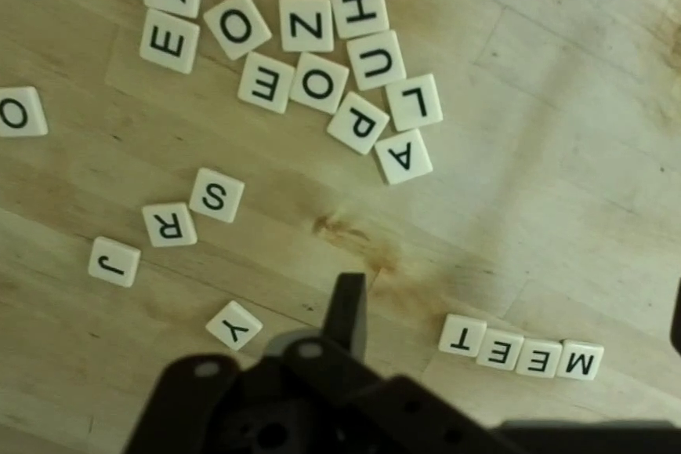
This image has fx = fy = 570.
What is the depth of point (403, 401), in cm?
9.2
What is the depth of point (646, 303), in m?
0.26
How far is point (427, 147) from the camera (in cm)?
23.0
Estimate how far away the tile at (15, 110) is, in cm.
21.4
